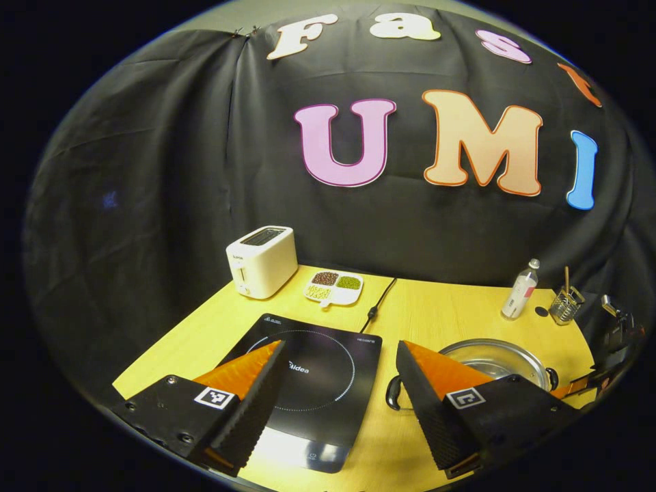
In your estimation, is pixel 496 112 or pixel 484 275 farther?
pixel 484 275

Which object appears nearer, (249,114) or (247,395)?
(247,395)

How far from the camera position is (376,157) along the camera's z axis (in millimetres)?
537

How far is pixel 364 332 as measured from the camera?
453 mm

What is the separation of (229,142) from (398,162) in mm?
619

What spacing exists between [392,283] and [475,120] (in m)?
0.586

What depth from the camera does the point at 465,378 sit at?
7.7 cm

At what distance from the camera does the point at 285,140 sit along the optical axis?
62.9 cm

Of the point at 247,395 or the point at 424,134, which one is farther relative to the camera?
the point at 424,134

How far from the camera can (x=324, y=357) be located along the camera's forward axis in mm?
340

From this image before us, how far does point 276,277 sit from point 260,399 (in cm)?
53.9

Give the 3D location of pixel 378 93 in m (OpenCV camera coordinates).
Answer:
(0.126, -0.472, 0.445)

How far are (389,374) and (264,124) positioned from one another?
0.872 metres

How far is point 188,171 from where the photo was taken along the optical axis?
1.984ft

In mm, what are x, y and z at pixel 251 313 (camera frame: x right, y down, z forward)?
(-202, 199, 522)

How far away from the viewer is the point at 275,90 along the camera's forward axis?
55.6 centimetres

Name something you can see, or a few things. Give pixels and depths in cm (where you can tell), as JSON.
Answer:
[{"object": "wire holder", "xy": [565, 304]}, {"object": "cooktop", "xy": [309, 376], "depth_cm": 29.6}, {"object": "small bottle", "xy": [518, 298], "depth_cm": 37.3}, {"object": "pot", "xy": [497, 359], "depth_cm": 26.8}, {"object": "white toaster", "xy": [261, 261], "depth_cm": 54.0}, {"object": "black cable", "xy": [372, 313]}]

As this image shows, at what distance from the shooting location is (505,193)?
425mm
